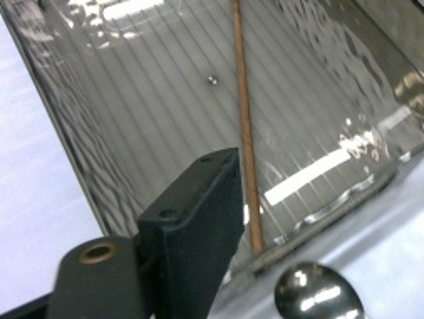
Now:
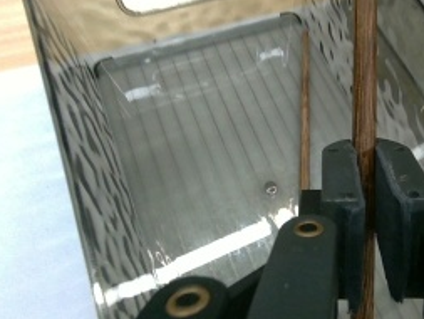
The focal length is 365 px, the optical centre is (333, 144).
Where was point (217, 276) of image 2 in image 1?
[173, 152]
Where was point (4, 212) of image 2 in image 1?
out of view
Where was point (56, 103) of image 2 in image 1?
out of view
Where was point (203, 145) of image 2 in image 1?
[149, 53]
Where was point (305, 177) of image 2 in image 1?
[243, 68]
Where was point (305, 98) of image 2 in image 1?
[237, 6]
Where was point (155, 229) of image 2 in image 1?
[114, 122]
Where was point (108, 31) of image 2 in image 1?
out of view
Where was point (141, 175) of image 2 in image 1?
[96, 83]
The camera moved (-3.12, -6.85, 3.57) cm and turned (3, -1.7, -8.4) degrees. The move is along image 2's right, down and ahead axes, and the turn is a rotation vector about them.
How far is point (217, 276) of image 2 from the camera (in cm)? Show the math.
Match in image 1: (173, 152)
Lens distortion: small
With the camera's turn undone = (173, 152) rotated by (-3, 1.7, 8.4) degrees = (185, 148)
Parallax in y = 148 - 276 = -128 px
Pixels from centre = 148 - 144 = 4 px
Depth = (focal length · move down - pixels from centre · move ahead) / parallax = (365 · (-6.85) - 4 · 3.57) / (-128) = (-2500.25 - 14.28) / (-128) = -2514.53 / (-128) = 19.6 cm
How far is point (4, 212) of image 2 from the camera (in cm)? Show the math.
Match in image 1: out of view, so can't triangulate
Depth ≈ 19.4 cm
